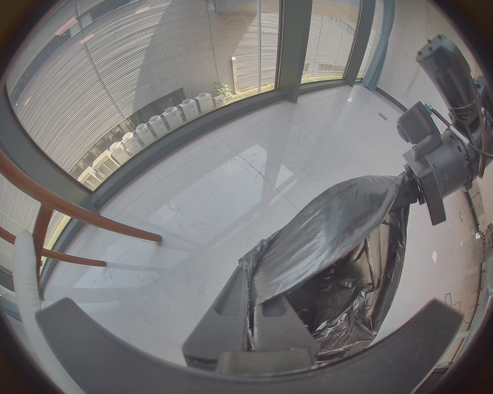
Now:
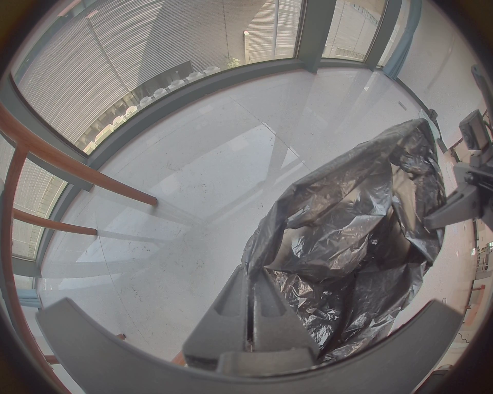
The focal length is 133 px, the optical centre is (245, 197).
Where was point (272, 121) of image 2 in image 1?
[257, 159]
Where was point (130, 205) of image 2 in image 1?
[136, 241]
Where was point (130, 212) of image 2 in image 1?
[137, 247]
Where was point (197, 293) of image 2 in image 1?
[200, 315]
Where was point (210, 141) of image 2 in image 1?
[204, 182]
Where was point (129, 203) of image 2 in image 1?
[135, 239]
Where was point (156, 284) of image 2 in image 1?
[163, 309]
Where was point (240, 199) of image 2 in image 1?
[232, 234]
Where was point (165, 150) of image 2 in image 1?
[165, 191]
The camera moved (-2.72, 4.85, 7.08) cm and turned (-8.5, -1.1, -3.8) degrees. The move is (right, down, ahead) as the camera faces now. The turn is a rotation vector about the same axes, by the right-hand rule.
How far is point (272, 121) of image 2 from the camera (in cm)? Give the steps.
In image 1: (257, 159)
Lens distortion: too large to triangulate
Depth by eye: about 45.0 cm
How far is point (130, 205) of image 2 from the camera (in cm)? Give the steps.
In image 1: (136, 241)
Lens distortion: too large to triangulate
Depth by eye: about 35.9 cm
